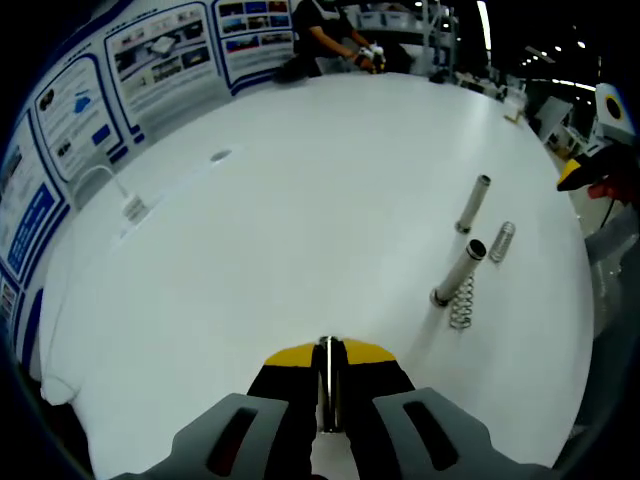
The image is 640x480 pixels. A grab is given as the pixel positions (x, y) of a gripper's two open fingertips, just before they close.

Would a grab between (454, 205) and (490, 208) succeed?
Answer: Yes

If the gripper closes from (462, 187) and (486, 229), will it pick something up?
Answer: Yes

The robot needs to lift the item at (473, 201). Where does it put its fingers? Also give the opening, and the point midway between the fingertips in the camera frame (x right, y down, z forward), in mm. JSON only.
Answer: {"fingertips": [[467, 194], [480, 219]], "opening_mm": 32, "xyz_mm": [127, -33, 146]}

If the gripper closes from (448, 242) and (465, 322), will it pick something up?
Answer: Yes

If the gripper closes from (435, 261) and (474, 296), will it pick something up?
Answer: Yes

